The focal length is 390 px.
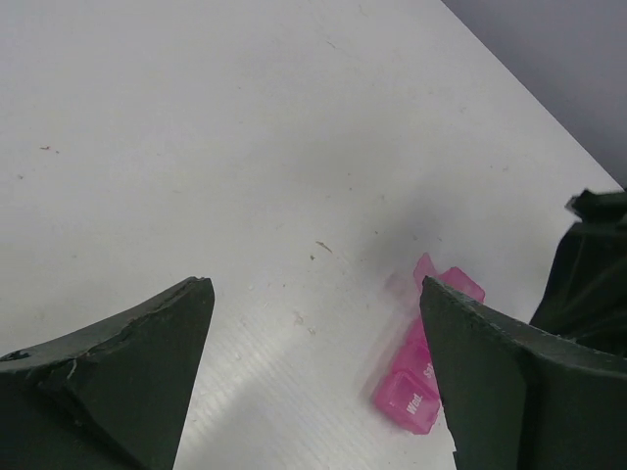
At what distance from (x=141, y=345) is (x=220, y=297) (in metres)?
0.181

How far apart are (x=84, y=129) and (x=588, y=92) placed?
2.203ft

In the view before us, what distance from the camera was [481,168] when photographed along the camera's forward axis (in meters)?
0.454

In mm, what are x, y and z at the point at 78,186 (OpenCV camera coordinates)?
(-164, -36, 265)

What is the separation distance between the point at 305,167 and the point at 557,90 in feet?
1.621

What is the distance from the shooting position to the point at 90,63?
31.1 centimetres

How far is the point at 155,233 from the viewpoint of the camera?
272 mm

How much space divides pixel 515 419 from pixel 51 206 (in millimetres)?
284

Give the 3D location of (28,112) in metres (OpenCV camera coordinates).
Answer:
(-0.206, -0.092, 0.274)

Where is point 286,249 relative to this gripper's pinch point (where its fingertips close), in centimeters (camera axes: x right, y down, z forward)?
(-2.2, -1.0, 15.7)

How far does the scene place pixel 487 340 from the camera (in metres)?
0.089

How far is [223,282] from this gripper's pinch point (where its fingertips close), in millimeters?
143

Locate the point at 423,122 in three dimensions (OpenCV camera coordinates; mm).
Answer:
(129, -136, 448)

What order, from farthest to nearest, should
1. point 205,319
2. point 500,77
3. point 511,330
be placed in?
point 500,77
point 205,319
point 511,330

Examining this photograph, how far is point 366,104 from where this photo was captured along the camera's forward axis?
423 mm

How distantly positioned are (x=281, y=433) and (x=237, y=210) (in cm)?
16.5

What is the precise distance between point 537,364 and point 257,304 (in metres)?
0.225

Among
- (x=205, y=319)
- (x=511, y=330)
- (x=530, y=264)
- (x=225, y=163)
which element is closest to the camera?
(x=511, y=330)

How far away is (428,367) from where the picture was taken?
0.284m

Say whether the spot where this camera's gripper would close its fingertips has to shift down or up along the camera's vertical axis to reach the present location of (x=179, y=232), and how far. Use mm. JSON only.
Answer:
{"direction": "up", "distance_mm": 23}

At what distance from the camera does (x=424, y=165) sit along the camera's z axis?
41.6 centimetres

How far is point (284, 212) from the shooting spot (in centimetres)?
32.1

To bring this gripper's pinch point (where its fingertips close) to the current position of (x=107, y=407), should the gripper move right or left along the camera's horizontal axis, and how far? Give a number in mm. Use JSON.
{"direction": "left", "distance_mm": 42}

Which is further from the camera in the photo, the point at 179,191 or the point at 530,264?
the point at 530,264

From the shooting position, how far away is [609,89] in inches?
22.01

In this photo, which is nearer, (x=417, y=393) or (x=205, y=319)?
(x=205, y=319)

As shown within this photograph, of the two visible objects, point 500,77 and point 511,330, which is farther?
point 500,77
